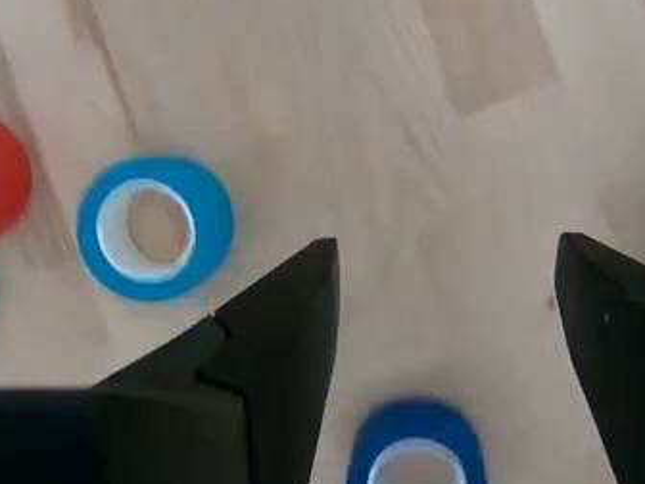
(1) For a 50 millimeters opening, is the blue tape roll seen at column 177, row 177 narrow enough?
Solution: no
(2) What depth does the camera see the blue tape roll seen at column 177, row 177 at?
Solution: Around 263 millimeters.
